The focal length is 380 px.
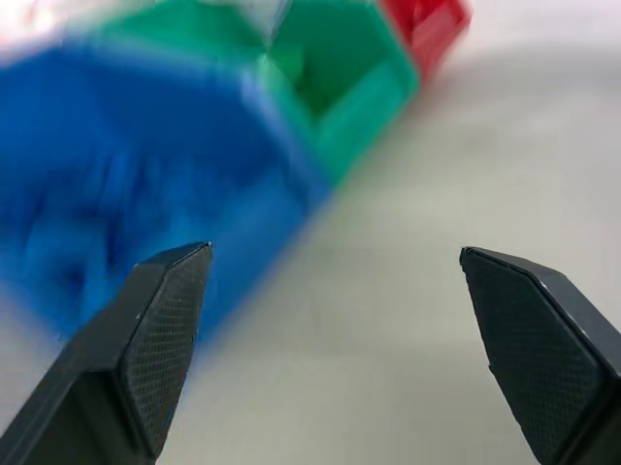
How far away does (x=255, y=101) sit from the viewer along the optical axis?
0.165 meters

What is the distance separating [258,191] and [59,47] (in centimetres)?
15.2

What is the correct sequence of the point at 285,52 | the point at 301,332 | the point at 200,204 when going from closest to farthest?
the point at 301,332 < the point at 200,204 < the point at 285,52

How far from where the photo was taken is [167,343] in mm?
70

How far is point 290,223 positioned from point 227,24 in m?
0.204

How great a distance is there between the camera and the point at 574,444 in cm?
6.1

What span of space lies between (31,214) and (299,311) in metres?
0.163

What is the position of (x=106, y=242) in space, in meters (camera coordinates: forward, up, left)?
(0.195, -0.005, 0.105)

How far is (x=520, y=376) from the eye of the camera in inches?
2.93

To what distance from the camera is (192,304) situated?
8.4 cm

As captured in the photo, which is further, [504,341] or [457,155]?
[457,155]

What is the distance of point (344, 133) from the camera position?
7.77 inches

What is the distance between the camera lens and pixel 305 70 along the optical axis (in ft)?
0.921

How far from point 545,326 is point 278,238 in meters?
0.104

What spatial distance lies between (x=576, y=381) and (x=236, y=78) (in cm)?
15.5

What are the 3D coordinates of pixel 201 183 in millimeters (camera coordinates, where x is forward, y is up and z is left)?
(215, 28, 61)

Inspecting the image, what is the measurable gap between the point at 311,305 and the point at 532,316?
0.109 metres

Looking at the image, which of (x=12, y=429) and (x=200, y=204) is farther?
(x=200, y=204)

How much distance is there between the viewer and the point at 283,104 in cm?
17.2

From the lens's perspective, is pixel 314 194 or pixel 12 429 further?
pixel 314 194

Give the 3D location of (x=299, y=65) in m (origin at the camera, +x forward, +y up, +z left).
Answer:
(0.269, 0.120, 0.008)

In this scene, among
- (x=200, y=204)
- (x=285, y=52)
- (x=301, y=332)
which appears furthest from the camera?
(x=285, y=52)

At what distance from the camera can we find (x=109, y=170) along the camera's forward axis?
23.6 cm
